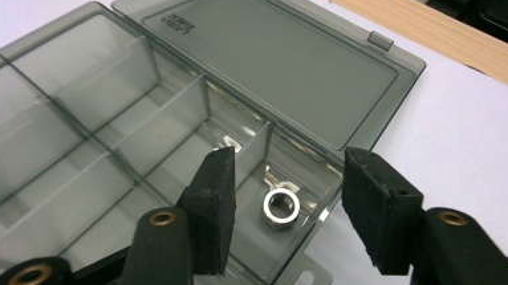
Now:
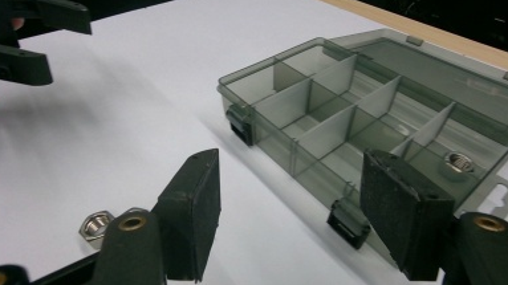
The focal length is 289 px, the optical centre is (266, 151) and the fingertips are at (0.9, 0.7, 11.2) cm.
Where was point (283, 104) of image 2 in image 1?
[14, 146]
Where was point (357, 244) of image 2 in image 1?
out of view
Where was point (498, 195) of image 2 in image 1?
out of view
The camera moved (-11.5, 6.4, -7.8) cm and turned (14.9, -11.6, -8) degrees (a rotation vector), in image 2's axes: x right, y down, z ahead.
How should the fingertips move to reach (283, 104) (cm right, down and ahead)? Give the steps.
In image 1: (14, 146)
Lens distortion: small
Without the rotation = (14, 146) rotated by (-14.9, 11.6, 8) degrees = (98, 190)
Parallax in x = 98 − 283 = -185 px
Pixels from centre = 98 − 266 = -168 px
Depth = (focal length × move right − pixels from centre × move ahead) / parallax = (289 × (-11.5) − (-168) × (-7.8)) / (-185) = (-3323.5 − 1310.4) / (-185) = -4633.9 / (-185) = 25.0 cm
Right of the camera = (x − centre x) × depth / focal length = (283 − 266) × 25.0 / 289 = 1.5 cm
Down from the camera = (y − centre y) × depth / focal length = (104 − 151) × 25.0 / 289 = -4.1 cm
Offset = (right, down, depth) − fingertips = (1.5, -4.1, 25.0) − (0.9, 0.7, 11.2) = (0.6, -4.8, 13.8) cm
Between the fingers? no
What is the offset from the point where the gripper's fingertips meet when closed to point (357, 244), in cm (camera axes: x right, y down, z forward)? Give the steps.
In image 1: out of view, so can't triangulate
Estimated depth ≈ 17.9 cm
Right of the camera = (x − centre x) × depth / focal length = (357 − 266) × 17.9 / 289 = 5.6 cm
Down from the camera = (y − centre y) × depth / focal length = (244 − 151) × 17.9 / 289 = 5.8 cm
Offset = (right, down, depth) − fingertips = (5.6, 5.8, 17.9) − (0.9, 0.7, 11.2) = (4.7, 5.1, 6.7) cm
Between the fingers? no
